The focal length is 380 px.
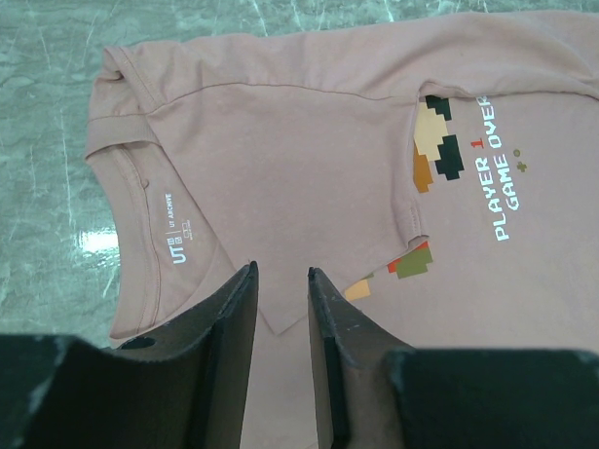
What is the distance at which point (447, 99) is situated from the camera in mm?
356

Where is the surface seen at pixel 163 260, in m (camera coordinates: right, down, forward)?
(-0.102, 0.027, 0.284)

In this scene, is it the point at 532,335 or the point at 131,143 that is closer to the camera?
the point at 131,143

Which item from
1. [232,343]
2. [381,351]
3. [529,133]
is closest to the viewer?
[381,351]

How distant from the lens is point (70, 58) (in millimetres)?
293

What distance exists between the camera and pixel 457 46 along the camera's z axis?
1.197 ft

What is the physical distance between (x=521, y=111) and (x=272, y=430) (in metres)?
0.369

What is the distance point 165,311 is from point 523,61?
40.7 centimetres

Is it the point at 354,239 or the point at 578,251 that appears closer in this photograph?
the point at 354,239

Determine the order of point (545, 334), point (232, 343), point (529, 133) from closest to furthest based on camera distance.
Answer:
point (232, 343) → point (545, 334) → point (529, 133)

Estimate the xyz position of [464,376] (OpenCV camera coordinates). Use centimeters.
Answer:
(1.4, 1.3, 3.2)

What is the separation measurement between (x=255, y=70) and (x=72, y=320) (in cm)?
23.6

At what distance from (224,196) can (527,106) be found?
308 mm

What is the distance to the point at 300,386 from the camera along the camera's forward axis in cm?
29.5

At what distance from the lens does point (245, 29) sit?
0.326 meters

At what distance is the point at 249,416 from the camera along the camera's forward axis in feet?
0.931

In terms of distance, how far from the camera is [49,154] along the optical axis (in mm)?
281

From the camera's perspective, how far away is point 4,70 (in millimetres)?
282

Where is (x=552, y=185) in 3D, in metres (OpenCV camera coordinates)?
(0.246, -0.038, 0.369)

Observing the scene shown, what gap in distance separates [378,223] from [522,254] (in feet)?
0.480

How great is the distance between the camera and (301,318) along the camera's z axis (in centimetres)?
30.1

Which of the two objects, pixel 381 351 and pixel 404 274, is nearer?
pixel 381 351

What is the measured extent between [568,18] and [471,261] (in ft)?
0.943
